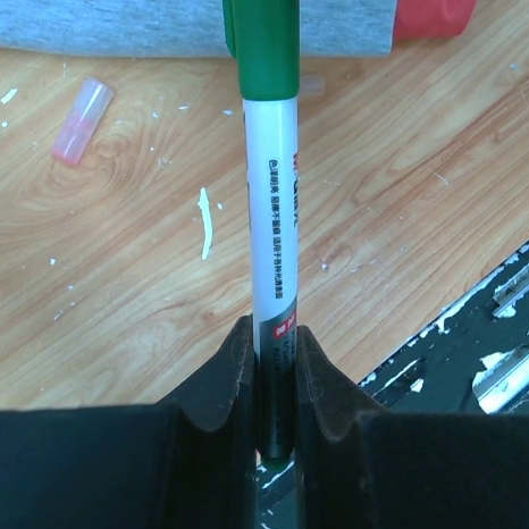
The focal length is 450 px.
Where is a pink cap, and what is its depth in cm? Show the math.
Position in the image: (94, 97)
Opposite edges: (62, 159), (100, 83)
Size in the image = sqrt((100 - 62)**2 + (159 - 83)**2) = 85 px
True size ~ 3.9 cm
Depth = focal length * true size / size in the image = 450 * 3.9 / 85 = 20.6 cm
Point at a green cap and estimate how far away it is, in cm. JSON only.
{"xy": [261, 27], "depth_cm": 7.6}
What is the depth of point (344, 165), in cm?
22.2
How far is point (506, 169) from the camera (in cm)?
23.3
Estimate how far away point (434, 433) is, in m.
0.033
